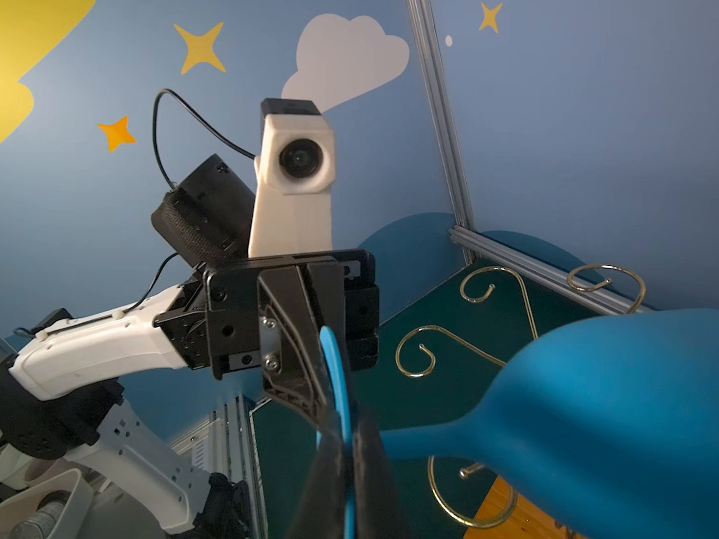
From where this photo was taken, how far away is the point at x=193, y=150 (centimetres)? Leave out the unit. 61.6
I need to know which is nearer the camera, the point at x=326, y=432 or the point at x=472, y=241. point at x=326, y=432
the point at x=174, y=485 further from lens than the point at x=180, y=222 yes
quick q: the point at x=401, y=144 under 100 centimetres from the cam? yes
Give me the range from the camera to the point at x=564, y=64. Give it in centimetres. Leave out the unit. 50.4
